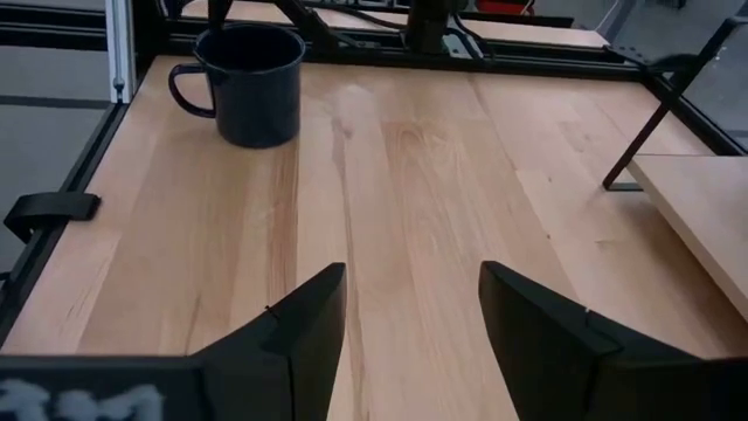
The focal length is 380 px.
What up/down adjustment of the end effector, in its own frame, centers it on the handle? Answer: up 57 millimetres
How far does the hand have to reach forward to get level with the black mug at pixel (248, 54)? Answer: approx. 321 millimetres
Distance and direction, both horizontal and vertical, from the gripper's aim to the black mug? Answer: left 141 millimetres, then up 71 millimetres
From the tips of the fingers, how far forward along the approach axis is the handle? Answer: approx. 286 millimetres
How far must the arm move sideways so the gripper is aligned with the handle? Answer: left 195 millimetres
